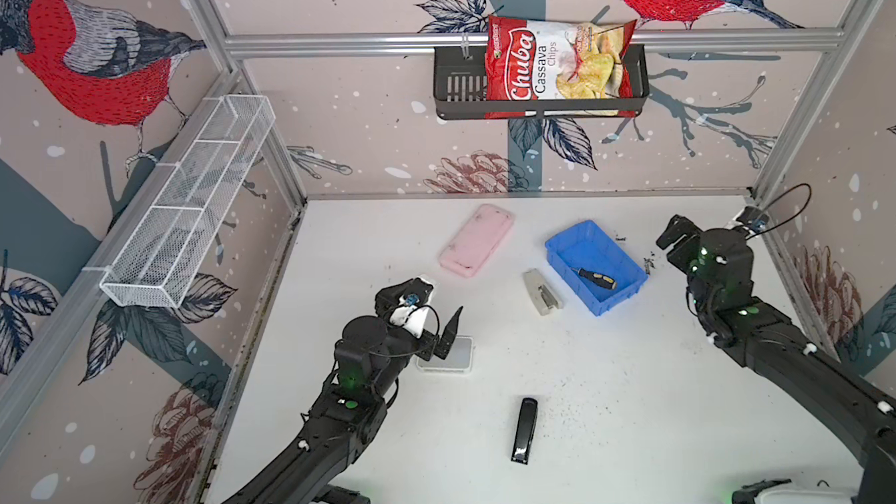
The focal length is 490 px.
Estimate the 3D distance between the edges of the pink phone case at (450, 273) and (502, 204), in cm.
22.3
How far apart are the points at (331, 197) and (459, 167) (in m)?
0.34
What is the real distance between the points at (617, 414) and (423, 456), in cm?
35.3
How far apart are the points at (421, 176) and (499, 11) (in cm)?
45.8
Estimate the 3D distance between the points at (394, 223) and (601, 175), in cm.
53.6
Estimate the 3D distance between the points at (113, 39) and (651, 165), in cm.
108.0
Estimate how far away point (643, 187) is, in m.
1.28
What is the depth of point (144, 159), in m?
0.77
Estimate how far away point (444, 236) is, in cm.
115.6
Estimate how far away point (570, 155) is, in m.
1.20
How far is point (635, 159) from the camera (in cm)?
120.6
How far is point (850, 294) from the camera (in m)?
0.96
